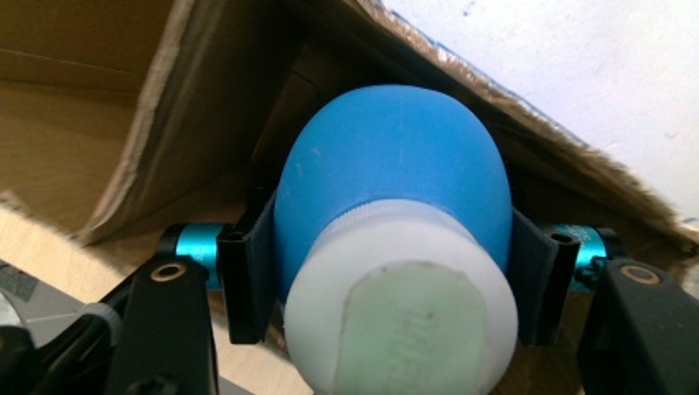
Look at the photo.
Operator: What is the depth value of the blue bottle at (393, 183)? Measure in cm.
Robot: 8.0 centimetres
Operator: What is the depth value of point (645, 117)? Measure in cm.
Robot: 23.8 centimetres
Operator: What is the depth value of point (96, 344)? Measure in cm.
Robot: 6.5 centimetres
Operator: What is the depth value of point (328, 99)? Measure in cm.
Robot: 24.7 centimetres
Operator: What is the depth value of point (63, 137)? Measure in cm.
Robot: 14.6 centimetres
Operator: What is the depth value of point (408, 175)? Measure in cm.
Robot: 8.1 centimetres
